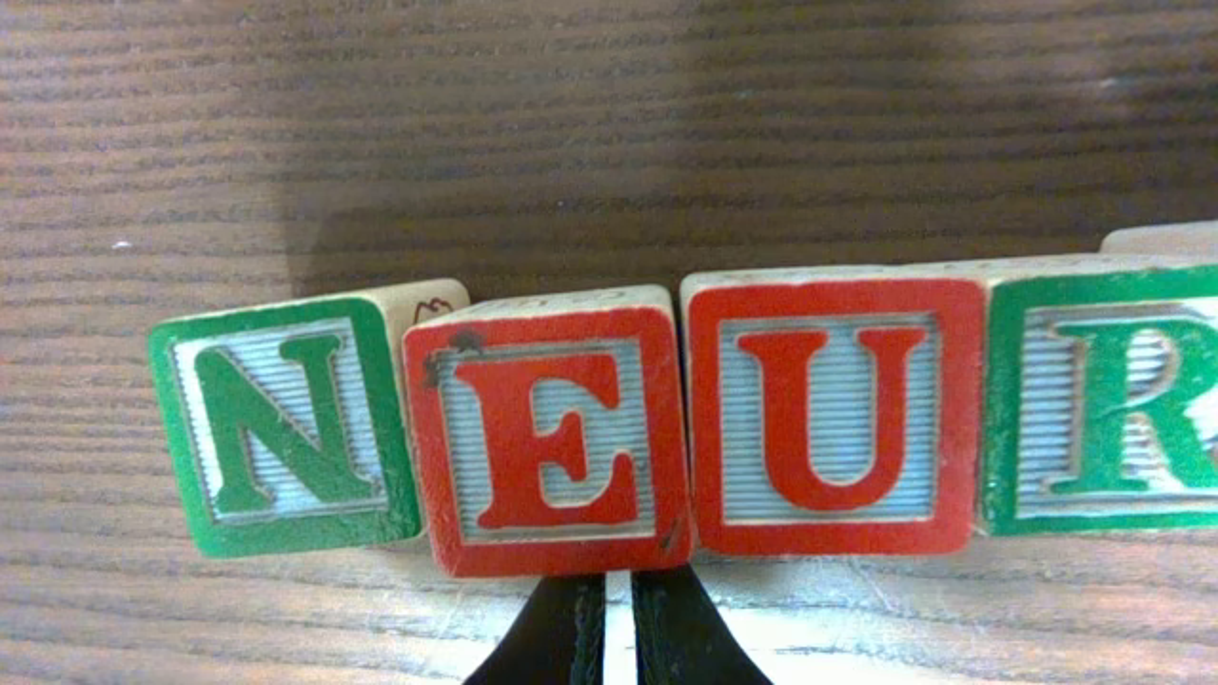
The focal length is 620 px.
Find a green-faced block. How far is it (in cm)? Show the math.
Location: (276, 373)
Opposite edges: (304, 299), (340, 545)
Span in the image = √((340 - 304)² + (545 - 299)²) = 249 px
Real span ≈ 2.9 cm
Depth = focal length · real span / span in the image = 620 · 2.9 / 249 = 7.2 cm
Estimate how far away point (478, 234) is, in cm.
9.6
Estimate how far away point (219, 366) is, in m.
0.070
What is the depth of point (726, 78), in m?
0.089
